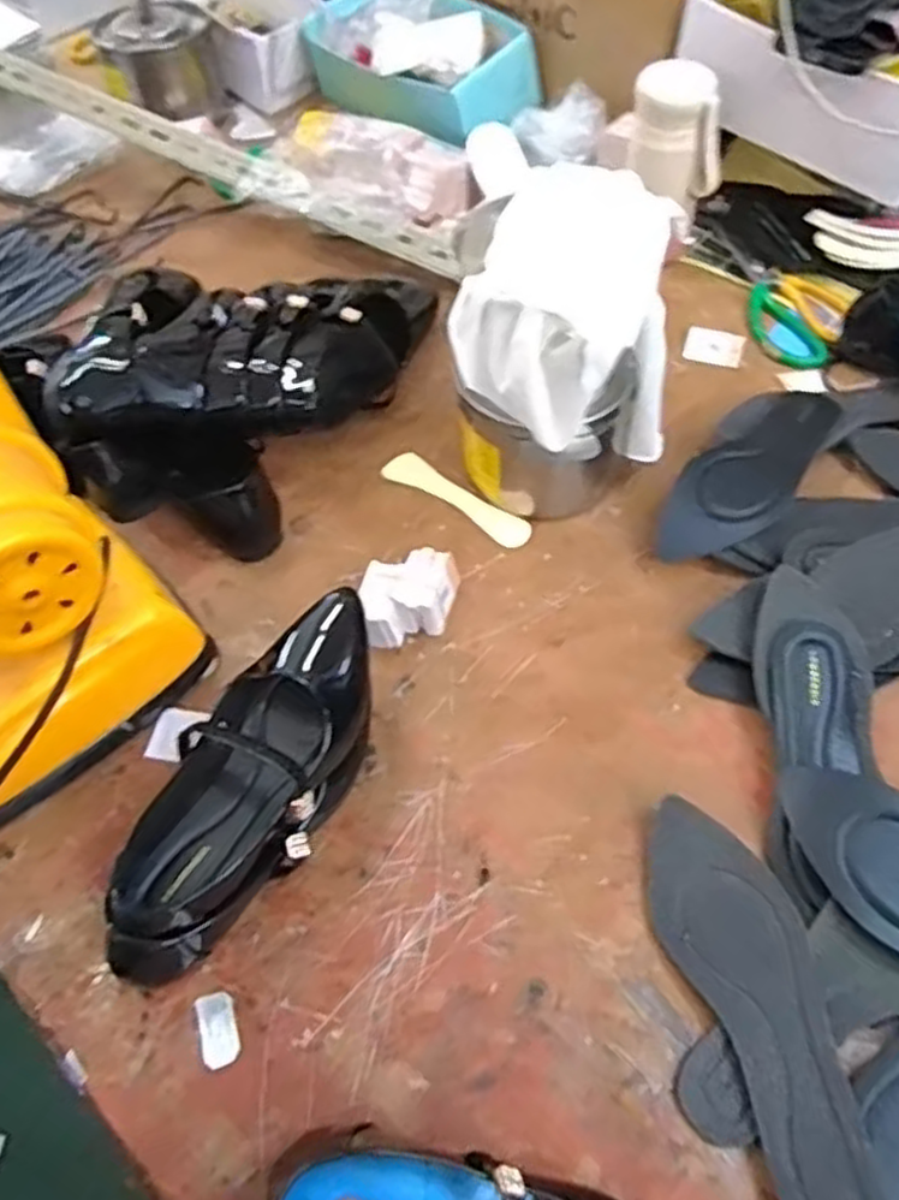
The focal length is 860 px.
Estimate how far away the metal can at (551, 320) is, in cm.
62.9
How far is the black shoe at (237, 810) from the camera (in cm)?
55.3
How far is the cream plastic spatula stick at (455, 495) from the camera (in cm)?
72.4
